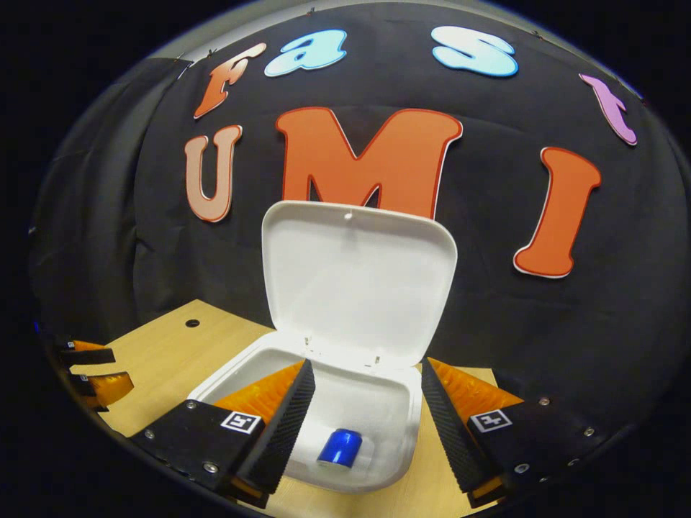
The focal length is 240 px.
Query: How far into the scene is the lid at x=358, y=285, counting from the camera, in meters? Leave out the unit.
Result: 0.219
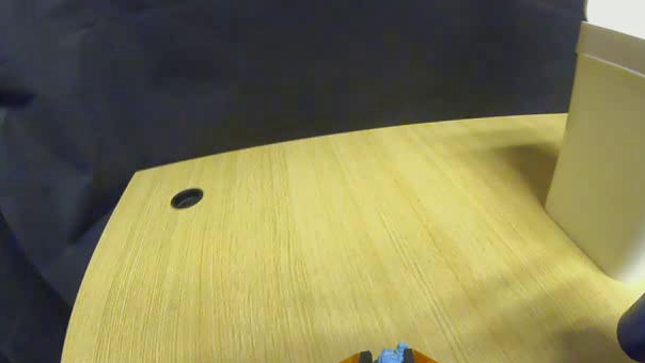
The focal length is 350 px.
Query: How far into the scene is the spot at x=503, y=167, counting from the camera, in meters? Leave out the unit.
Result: 0.491
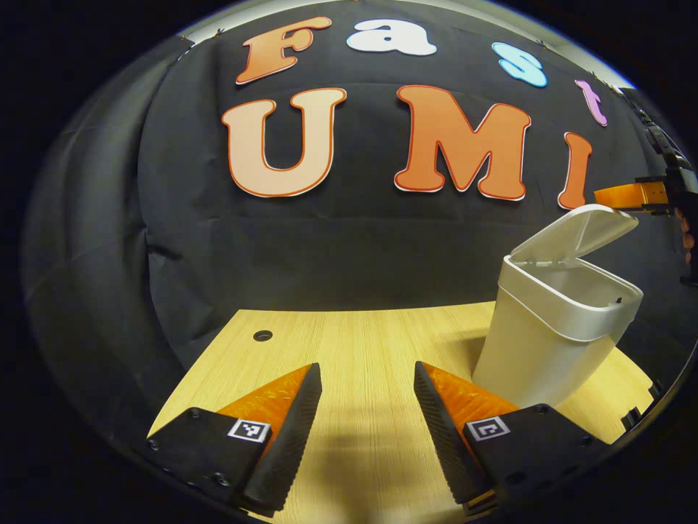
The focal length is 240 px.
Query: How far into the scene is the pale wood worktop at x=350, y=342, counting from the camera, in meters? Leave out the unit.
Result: 0.526
